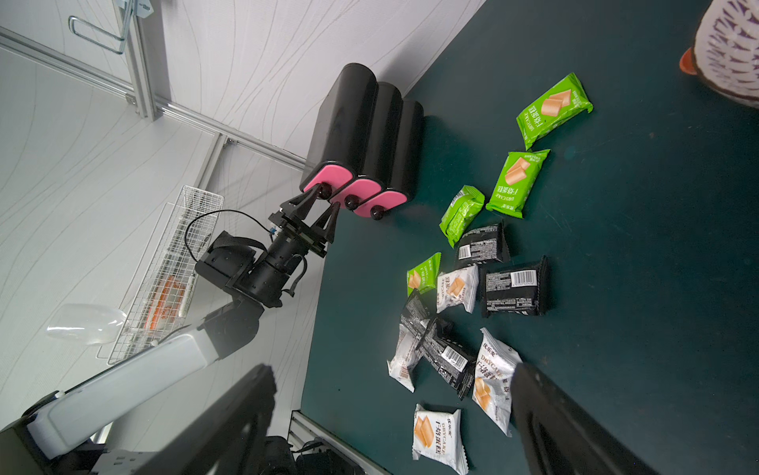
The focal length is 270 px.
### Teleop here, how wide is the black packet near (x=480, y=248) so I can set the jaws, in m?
~0.042m

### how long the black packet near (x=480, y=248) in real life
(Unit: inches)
~2.5in

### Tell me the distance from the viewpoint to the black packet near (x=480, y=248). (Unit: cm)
~32.6cm

